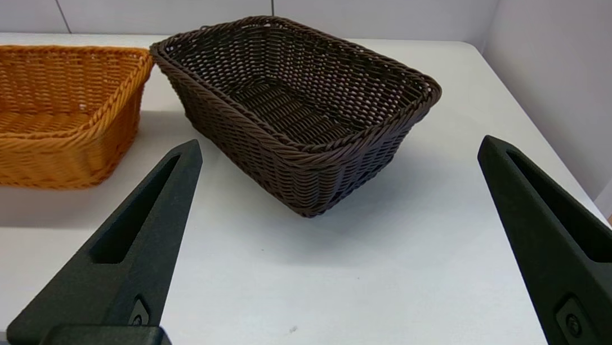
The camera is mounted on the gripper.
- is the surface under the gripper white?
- yes, the surface is white.
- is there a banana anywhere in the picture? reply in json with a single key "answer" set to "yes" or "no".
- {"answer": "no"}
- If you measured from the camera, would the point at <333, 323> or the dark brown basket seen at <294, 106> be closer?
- the point at <333, 323>
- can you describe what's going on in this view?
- two woven baskets sit on a white surface, a dark brown one near the middle and an orange-tan one cut off at the left edge. the dark gripper fingers reach in from both lower sides and aren't holding anything. there's a pale wall behind and to the right.
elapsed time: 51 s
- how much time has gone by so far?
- 51 seconds have gone by.
